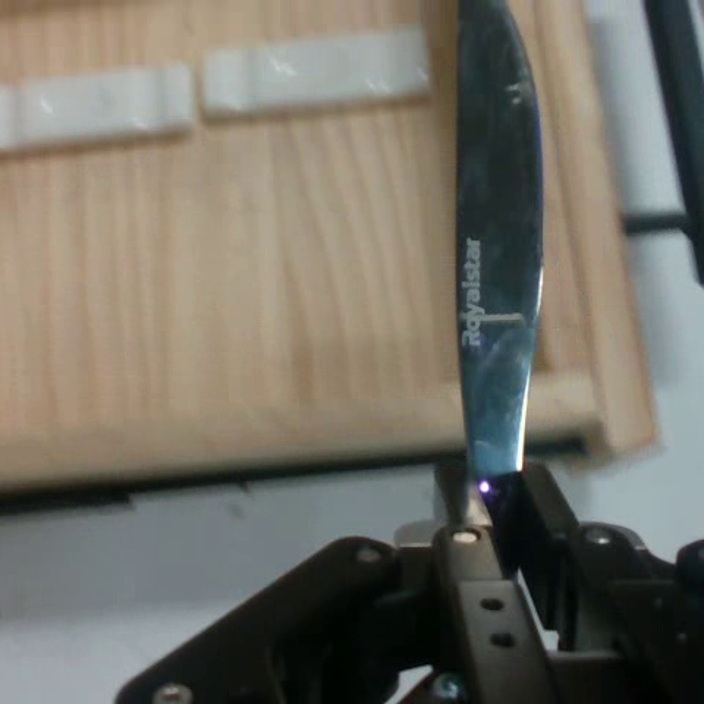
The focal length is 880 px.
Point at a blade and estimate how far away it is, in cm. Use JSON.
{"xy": [497, 109], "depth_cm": 17.7}
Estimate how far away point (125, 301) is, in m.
0.429
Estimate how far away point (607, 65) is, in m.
0.434
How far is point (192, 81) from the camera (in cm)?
44.9
